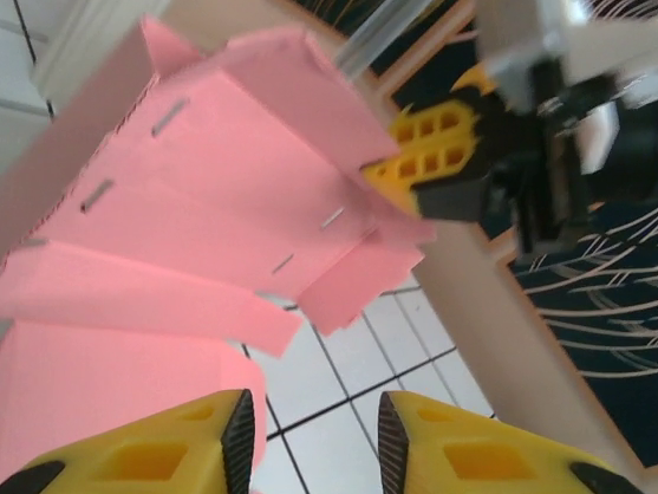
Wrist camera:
1. What's the distance to pixel (282, 63) from the camera position?
164 millimeters.
2. Please report the distance between the lens and pixel (150, 207).
205 millimeters.
3. Find the depth of pixel (573, 244).
216 millimeters.
4. Looking at this photo, what's the depth of pixel (541, 46)?
151 millimeters.
5. Estimate the distance that separates pixel (460, 206) and pixel (541, 46).
98 millimeters.
6. Based on this photo, what's the distance between pixel (150, 207) and pixel (182, 300)?
79 millimeters.
